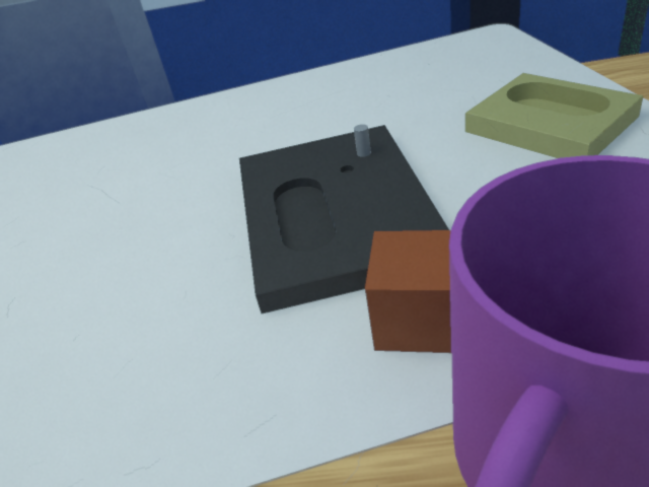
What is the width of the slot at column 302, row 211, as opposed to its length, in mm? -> Around 30 millimetres.
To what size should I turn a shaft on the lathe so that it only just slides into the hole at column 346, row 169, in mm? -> Around 9 millimetres.
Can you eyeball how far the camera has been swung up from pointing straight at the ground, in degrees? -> Around 52 degrees.
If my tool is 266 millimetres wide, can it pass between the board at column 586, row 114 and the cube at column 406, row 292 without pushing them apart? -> Nope.
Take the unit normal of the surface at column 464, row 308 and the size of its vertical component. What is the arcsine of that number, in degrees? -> Around 0 degrees.
